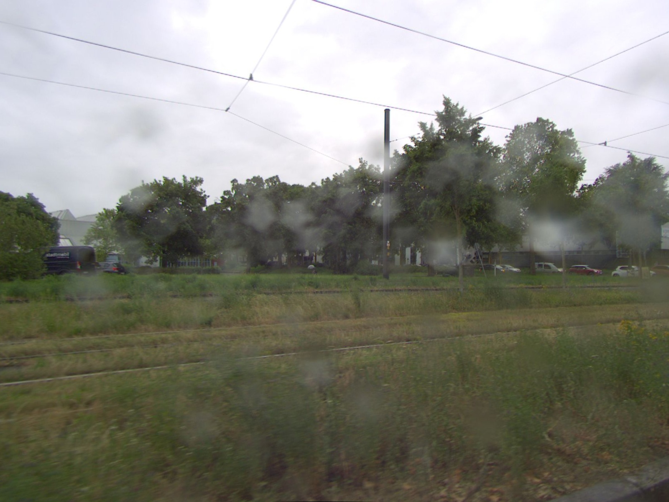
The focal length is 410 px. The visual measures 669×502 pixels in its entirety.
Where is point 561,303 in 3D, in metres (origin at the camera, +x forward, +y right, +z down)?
(14.23, 7.76, 1.73)

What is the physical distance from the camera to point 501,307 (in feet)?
42.7

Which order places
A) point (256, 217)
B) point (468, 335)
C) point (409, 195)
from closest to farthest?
point (468, 335), point (409, 195), point (256, 217)

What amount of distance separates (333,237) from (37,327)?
30.1 m

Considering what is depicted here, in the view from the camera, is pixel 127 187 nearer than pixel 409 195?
No

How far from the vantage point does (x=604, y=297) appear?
16586 millimetres

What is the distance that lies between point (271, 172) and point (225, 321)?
3260 cm

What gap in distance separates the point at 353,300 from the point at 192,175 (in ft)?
107

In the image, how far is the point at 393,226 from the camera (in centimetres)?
3652

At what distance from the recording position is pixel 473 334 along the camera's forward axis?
8.29 meters

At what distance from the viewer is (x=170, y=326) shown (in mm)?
9236

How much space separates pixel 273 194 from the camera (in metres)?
41.2

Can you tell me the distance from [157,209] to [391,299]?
3193 cm

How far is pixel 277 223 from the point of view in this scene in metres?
38.7

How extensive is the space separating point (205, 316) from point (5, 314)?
4.16m

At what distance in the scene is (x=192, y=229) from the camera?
3925 centimetres

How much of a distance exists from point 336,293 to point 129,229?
30.7 m

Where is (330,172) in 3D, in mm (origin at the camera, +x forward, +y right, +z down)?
(41180, -429, -7469)

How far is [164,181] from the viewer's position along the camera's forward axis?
3906cm

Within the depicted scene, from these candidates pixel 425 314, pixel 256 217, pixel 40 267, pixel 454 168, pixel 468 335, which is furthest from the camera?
pixel 256 217

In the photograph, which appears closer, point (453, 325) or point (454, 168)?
point (453, 325)

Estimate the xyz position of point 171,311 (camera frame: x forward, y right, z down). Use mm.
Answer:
(9871, -3941, 1409)

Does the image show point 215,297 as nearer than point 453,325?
No
